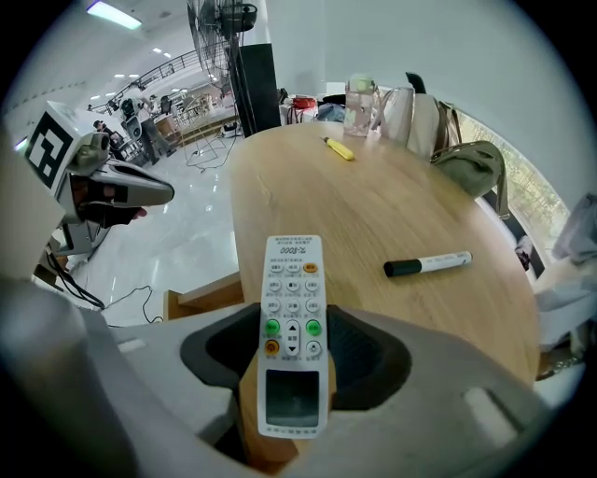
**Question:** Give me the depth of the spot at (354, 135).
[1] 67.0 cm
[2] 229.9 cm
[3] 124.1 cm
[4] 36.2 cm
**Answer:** [4]

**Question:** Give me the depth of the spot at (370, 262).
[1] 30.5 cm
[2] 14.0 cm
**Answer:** [2]

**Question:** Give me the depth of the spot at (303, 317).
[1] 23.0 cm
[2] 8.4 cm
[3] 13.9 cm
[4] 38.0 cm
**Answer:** [2]

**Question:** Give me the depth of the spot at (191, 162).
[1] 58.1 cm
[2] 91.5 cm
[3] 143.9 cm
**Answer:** [3]

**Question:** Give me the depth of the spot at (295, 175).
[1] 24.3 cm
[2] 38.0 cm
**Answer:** [1]

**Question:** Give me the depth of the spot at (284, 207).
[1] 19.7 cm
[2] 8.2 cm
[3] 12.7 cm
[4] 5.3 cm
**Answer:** [1]

